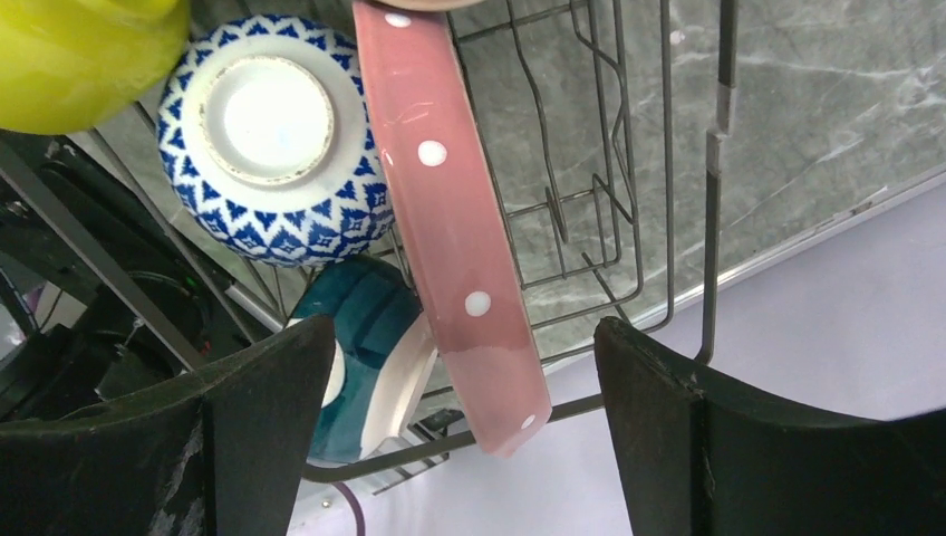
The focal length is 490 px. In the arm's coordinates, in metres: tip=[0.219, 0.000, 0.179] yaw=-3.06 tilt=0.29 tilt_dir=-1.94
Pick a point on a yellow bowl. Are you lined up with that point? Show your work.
Yellow bowl: pixel (89, 50)
Where the gripper would land: (463, 326)
Error right in the picture ≈ -0.112 m
Error up in the picture ≈ 0.069 m
Picture right, in the arm's axes = (cos(yaw), sin(yaw)) = (cos(-3.06), sin(-3.06)) = (-0.997, -0.082)
Picture up, in the arm's axes = (-sin(yaw), cos(yaw)) = (0.082, -0.997)
Move = error right · picture right + error up · picture up = -0.112 · (-0.997, -0.082) + 0.069 · (0.082, -0.997) = (0.117, -0.060) m
Target = tip + move = (0.219, 0.000) + (0.117, -0.060) = (0.336, -0.060) m
Length of the move = √(0.117² + (-0.060)²) = 0.131 m
Lined up (within 0.02 m)? 0.131 ≥ 0.02, so no
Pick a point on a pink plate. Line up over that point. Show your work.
Pink plate: pixel (447, 217)
Where the gripper would land: (463, 326)
Error right in the picture ≈ -0.004 m
Error up in the picture ≈ 0.039 m
Picture right, in the arm's axes = (cos(yaw), sin(yaw)) = (cos(-3.06), sin(-3.06)) = (-0.997, -0.082)
Picture up, in the arm's axes = (-sin(yaw), cos(yaw)) = (0.082, -0.997)
Move = error right · picture right + error up · picture up = -0.004 · (-0.997, -0.082) + 0.039 · (0.082, -0.997) = (0.007, -0.039) m
Target = tip + move = (0.219, 0.000) + (0.007, -0.039) = (0.226, -0.039) m
Length of the move = √(0.007² + (-0.039)²) = 0.040 m
Lined up before the move (within 0.02 m)? 0.040 ≥ 0.02, so no
